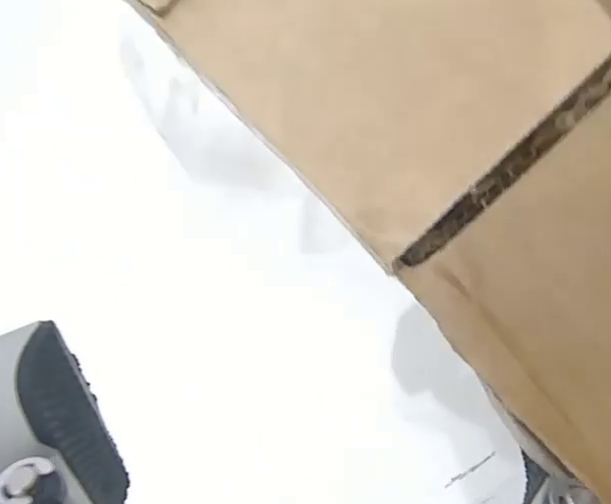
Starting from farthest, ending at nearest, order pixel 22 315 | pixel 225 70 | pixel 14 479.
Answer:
pixel 22 315, pixel 225 70, pixel 14 479

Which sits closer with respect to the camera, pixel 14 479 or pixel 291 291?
pixel 14 479

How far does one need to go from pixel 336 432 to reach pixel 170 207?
202mm

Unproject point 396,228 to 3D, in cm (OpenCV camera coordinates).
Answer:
(2.5, -0.6, 13.6)

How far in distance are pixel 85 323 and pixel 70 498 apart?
1.103 ft

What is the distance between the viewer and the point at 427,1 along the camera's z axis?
14.6cm

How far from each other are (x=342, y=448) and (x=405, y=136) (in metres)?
0.22

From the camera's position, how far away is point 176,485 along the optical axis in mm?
335

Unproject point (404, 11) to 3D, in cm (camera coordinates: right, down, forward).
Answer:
(2.8, -6.8, 14.8)

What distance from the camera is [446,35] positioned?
14.3 cm

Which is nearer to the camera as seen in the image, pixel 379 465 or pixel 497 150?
pixel 497 150

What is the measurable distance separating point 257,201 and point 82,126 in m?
0.17

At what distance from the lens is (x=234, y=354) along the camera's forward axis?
33.1 cm

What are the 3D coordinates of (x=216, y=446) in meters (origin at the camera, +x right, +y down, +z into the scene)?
(-0.064, 0.138, 0.327)

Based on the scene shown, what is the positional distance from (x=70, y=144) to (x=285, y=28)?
30.9 cm

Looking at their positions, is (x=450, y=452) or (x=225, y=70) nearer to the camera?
(x=225, y=70)

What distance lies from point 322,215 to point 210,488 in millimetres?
209

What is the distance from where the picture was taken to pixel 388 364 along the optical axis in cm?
29.1

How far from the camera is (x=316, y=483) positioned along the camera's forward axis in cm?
29.7

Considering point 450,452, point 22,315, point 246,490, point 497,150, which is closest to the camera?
point 497,150

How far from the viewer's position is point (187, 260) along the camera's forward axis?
0.35 metres

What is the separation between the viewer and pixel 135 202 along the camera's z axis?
1.240ft

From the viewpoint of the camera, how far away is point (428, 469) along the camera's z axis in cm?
27.4
